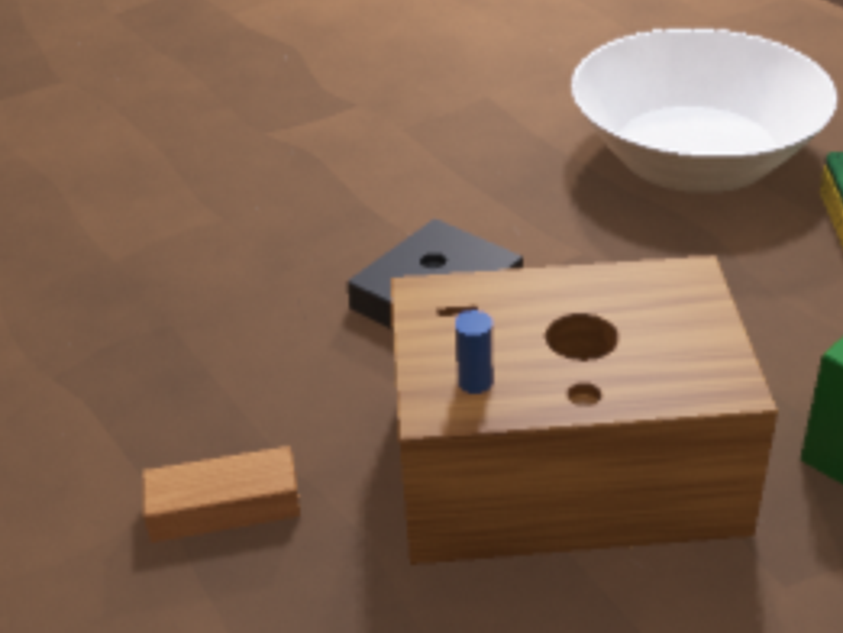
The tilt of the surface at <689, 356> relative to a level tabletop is 0°.
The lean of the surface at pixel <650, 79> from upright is 36°.
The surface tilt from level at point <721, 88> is 52°.
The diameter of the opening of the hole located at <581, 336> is 1 in.
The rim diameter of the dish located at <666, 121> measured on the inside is 5 in.
